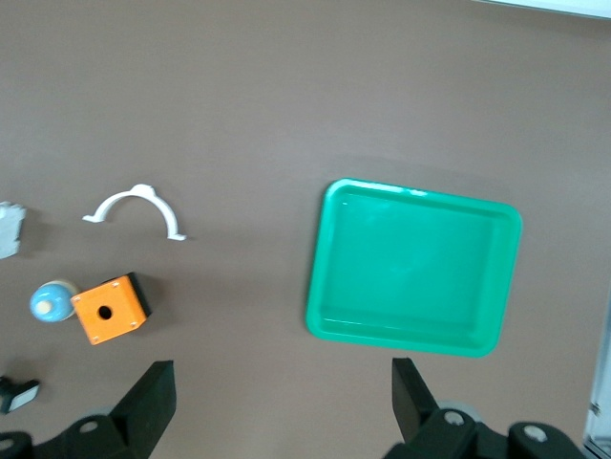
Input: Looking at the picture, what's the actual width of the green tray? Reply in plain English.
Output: The span of the green tray from edge to edge is 334 millimetres.
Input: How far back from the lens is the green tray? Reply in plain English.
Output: The green tray sits 629 millimetres from the camera.
